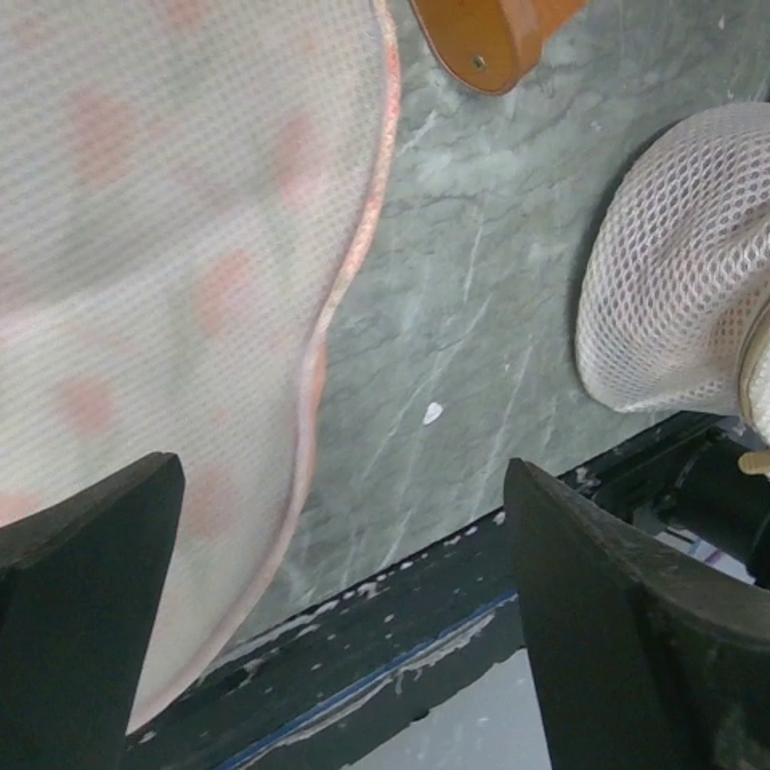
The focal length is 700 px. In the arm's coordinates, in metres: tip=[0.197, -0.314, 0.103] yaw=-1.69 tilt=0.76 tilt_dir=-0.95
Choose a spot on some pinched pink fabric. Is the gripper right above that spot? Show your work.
Pinched pink fabric: at (39, 196)
Where the gripper would land: (182, 346)
Offset right in the picture ≈ -0.035 m
Offset up in the picture ≈ 0.049 m
Picture right, in the arm's axes = (cos(yaw), sin(yaw)) = (cos(-1.69), sin(-1.69)) = (-0.119, -0.993)
Picture up, in the arm's axes = (-sin(yaw), cos(yaw)) = (0.993, -0.119)
Move = offset right × picture right + offset up × picture up = -0.035 × (-0.119, -0.993) + 0.049 × (0.993, -0.119) = (0.053, 0.029) m
Goal = tip + move = (0.197, -0.314) + (0.053, 0.029) = (0.250, -0.285) m
Length of the move = √(0.053² + 0.029²) = 0.060 m
Lined up (within 0.02 m)? 0.060 ≥ 0.02, so no
